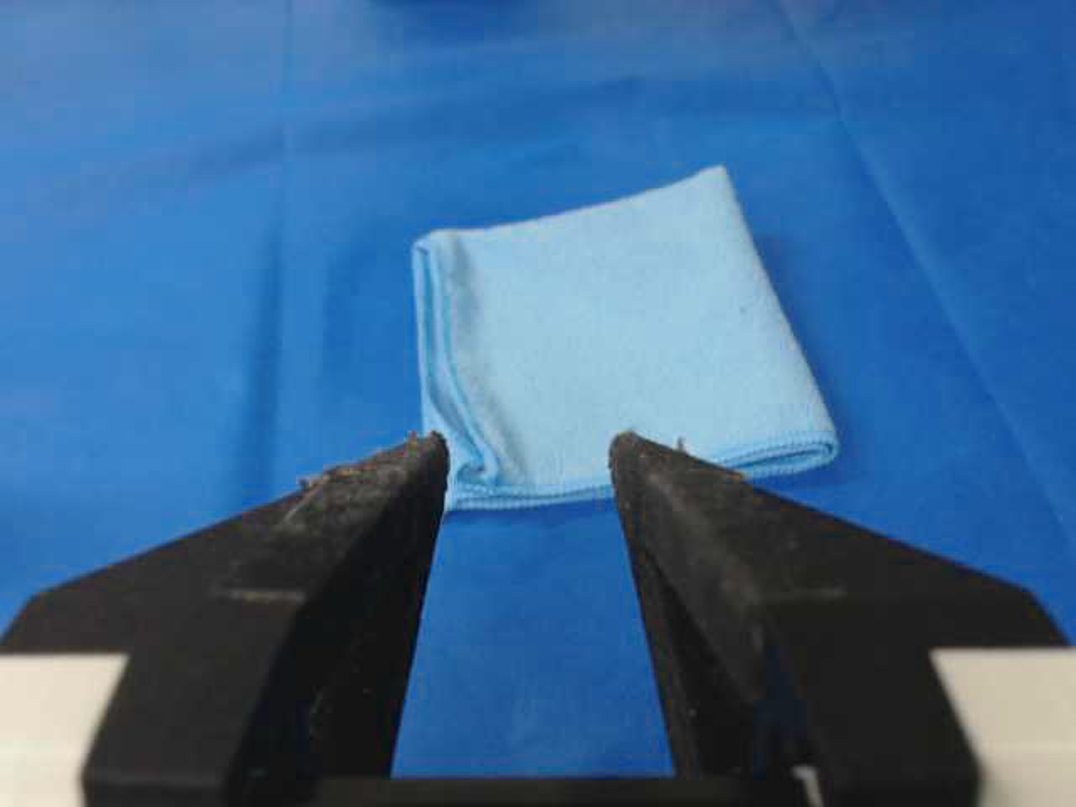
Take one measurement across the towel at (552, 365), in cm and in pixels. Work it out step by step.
Actual span ~ 14.0 cm
Endpoints: (423, 395), (782, 313)
Span in pixels = sqrt((782 - 423)**2 + (395 - 313)**2) = 368 px
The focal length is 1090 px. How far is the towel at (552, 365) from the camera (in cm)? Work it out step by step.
Distance from the camera = focal length * actual span / span in pixels = 1090 * 14.0 / 368 = 41.5 cm
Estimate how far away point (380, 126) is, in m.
0.565
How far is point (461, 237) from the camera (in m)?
0.469
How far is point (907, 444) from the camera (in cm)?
39.6
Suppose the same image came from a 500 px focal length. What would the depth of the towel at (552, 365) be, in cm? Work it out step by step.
Distance from the camera = focal length * actual span / span in pixels = 500 * 14.0 / 368 = 19.0 cm
